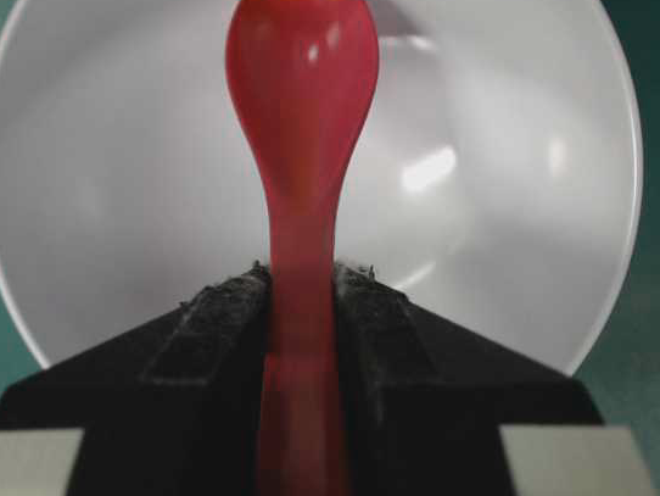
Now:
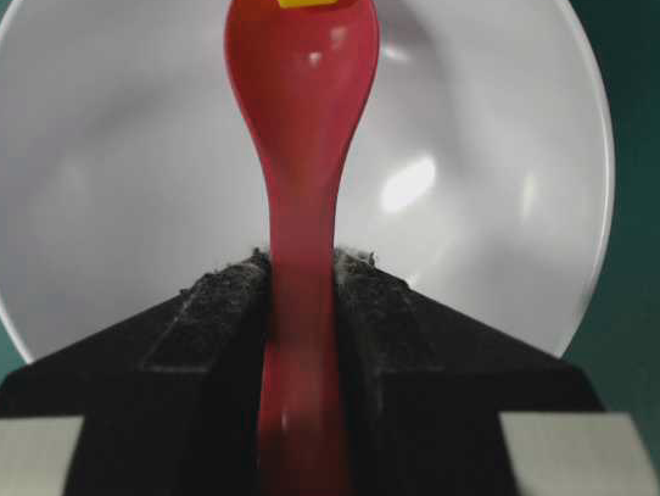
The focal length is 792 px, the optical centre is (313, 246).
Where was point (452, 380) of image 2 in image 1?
on the gripper
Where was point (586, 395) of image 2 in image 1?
on the gripper
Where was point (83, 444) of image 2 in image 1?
on the gripper
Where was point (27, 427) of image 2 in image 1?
on the gripper
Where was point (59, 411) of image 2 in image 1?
on the gripper
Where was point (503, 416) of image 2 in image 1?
on the gripper
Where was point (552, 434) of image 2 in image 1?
on the gripper
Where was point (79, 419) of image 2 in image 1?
on the gripper
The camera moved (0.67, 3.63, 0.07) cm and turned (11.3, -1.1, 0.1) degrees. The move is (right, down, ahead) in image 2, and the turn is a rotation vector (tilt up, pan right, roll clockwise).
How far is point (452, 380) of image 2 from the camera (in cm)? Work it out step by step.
Same point in image 1: it moves with the camera, so can't triangulate
Depth by eye ~ 9.0 cm
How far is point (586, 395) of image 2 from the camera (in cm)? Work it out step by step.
Same point in image 1: it moves with the camera, so can't triangulate
Depth by eye ~ 8.6 cm
